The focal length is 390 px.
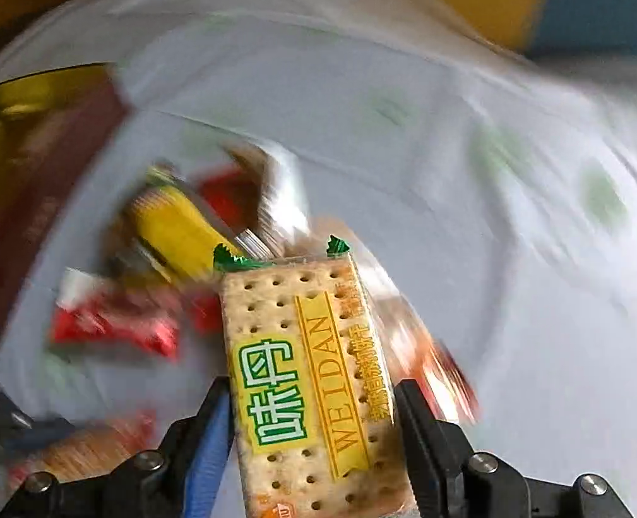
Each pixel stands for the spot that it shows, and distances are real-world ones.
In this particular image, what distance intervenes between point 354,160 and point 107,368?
199mm

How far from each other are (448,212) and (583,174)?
13.6 centimetres

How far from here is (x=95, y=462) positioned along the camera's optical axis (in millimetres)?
147

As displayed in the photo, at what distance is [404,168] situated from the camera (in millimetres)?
249

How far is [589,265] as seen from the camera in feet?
0.703

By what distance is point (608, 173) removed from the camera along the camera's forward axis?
0.251 meters

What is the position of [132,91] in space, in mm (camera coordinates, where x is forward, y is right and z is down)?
(295, -165, -152)

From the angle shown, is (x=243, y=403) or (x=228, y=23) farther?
(x=228, y=23)

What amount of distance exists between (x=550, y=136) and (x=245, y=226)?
253mm

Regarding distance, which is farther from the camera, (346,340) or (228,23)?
(228,23)

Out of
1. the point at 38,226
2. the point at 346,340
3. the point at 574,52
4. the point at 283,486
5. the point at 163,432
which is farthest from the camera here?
the point at 574,52

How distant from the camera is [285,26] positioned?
0.336 meters

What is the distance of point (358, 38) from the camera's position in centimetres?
32.3

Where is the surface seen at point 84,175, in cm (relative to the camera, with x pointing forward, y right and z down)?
(25.0, -17.5, -6.6)

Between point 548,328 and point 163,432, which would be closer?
point 163,432

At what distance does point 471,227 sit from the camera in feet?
0.747

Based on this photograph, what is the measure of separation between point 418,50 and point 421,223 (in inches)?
7.67

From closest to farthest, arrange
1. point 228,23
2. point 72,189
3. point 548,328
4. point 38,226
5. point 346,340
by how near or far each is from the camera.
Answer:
point 346,340 → point 548,328 → point 38,226 → point 72,189 → point 228,23

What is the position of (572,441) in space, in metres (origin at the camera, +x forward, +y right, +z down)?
(0.163, 0.142, 0.098)

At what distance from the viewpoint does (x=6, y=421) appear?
139 millimetres

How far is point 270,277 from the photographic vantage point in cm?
12.7

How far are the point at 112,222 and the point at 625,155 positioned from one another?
42.3 cm

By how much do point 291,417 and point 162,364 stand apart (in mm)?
113
